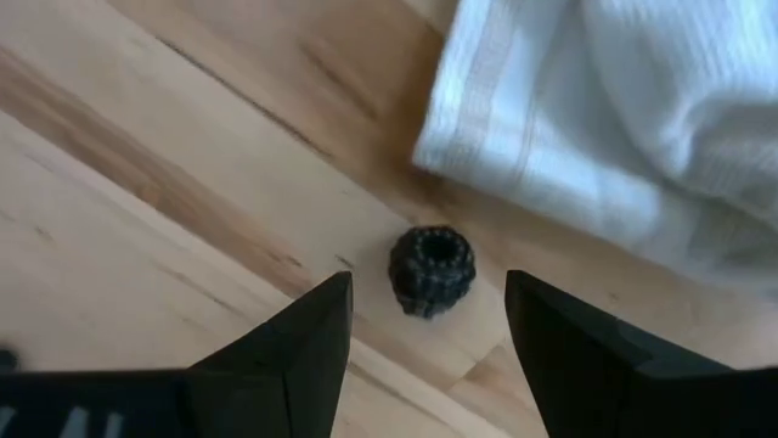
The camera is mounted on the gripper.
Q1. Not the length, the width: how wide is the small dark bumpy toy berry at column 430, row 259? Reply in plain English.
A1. From the image, the width of the small dark bumpy toy berry at column 430, row 259 is estimated at 2.3 cm.

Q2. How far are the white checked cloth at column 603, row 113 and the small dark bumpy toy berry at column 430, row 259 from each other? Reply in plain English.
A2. A straight line from the white checked cloth at column 603, row 113 to the small dark bumpy toy berry at column 430, row 259 would be 5.3 cm long.

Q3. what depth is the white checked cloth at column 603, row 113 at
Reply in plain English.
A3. The white checked cloth at column 603, row 113 is at a depth of 9.1 cm.

